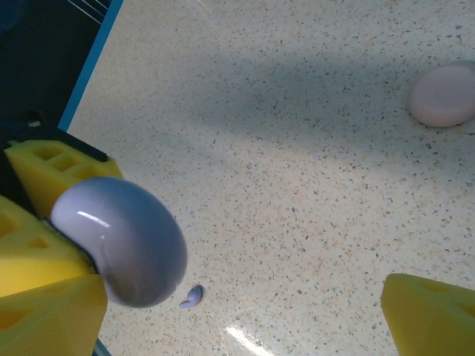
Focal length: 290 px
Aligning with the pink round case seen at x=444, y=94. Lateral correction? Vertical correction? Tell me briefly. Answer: Just 6.0 inches to the right and 1.4 inches up.
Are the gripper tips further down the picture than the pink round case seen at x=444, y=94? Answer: Yes.
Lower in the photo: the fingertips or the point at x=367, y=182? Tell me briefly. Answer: In the photo, the fingertips appear lower than the point at x=367, y=182.
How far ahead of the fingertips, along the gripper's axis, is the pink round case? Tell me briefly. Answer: Still 6.1 inches.
